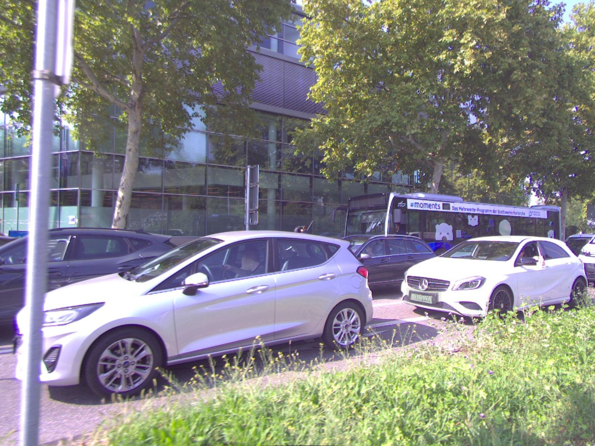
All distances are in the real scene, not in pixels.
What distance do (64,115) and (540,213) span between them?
803 inches

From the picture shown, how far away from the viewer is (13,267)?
5110 mm

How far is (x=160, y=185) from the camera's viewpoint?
71.7ft

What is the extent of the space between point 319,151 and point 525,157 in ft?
54.0

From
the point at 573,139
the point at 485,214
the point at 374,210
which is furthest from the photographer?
the point at 573,139

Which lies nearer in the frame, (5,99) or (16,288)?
(5,99)

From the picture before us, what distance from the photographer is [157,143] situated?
16.5m

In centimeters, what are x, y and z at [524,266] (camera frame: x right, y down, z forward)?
(412, 76, 653)

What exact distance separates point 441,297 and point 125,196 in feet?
34.9

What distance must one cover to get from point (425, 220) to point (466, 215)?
1815mm

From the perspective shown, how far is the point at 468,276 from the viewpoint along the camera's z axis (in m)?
5.88

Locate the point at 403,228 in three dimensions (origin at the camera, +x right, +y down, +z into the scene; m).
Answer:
(3.94, 0.20, 13.47)

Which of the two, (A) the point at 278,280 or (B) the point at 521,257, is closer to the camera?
(A) the point at 278,280

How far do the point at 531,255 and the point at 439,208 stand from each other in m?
6.92

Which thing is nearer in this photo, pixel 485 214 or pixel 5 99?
pixel 5 99

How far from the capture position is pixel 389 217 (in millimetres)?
12433

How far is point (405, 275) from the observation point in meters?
6.67

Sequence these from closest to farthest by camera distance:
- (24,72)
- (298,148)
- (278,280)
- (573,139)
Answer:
(24,72) → (278,280) → (298,148) → (573,139)

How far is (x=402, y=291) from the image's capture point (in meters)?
6.63

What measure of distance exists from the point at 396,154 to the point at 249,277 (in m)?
23.2

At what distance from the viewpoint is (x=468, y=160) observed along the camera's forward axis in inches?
899

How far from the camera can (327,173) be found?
69.7 feet

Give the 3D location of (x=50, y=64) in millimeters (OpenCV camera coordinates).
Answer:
(-831, -513, 1254)
